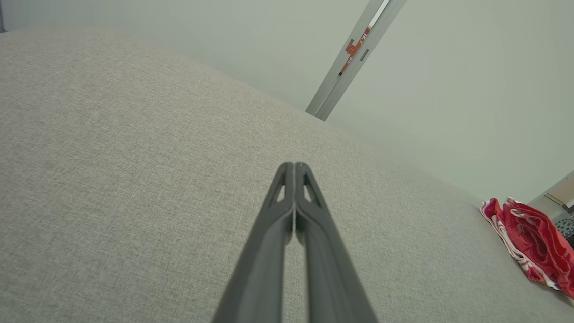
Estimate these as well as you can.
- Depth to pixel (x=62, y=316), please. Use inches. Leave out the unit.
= 5.6
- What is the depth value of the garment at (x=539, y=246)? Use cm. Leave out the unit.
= 44.3
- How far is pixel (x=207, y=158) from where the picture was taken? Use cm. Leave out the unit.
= 26.9
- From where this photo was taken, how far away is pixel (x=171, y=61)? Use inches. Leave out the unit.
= 15.9
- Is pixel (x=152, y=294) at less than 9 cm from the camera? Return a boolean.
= False
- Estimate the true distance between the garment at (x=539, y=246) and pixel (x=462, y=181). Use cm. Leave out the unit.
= 56.9
